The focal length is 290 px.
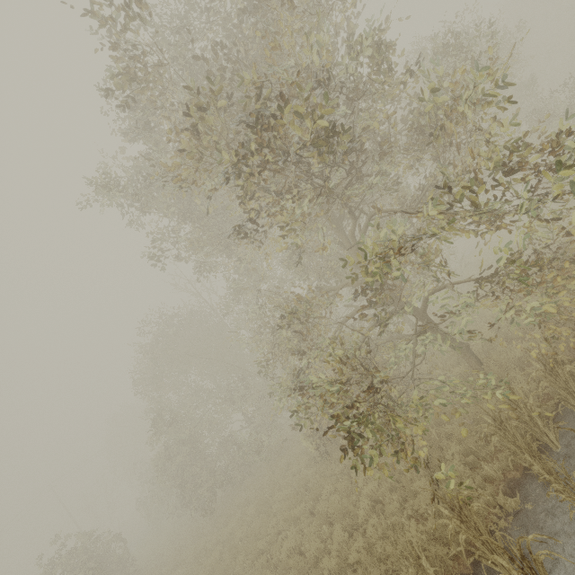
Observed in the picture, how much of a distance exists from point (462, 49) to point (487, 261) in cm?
1276

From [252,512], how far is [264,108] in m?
16.2

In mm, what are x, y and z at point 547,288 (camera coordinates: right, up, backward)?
(5121, -27, -5660)

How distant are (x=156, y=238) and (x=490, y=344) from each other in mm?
11793

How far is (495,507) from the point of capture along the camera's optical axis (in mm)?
5766

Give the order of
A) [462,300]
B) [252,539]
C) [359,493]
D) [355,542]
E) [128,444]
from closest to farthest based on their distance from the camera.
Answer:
[462,300] < [355,542] < [359,493] < [252,539] < [128,444]

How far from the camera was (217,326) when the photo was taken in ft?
61.7

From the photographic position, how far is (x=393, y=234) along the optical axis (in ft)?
16.9

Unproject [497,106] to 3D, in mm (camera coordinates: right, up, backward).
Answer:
(2552, 2203, -3498)

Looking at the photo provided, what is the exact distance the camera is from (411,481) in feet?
24.5

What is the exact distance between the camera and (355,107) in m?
5.34

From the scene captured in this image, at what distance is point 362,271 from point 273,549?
1100cm

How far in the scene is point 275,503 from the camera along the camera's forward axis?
1316 cm

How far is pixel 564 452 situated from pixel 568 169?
592 cm

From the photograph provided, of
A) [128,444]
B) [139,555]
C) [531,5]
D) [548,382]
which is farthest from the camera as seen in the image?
[128,444]

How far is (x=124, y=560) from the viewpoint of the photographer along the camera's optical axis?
19.0m

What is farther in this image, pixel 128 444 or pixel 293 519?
pixel 128 444

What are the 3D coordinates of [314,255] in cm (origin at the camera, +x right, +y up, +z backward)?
(129, 150, -1352)

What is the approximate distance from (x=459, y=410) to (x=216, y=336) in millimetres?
15367

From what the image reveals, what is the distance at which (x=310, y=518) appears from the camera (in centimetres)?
988

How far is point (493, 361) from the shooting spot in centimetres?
825

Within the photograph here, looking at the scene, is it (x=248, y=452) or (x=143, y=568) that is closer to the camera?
(x=248, y=452)

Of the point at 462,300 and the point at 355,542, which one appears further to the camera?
the point at 355,542
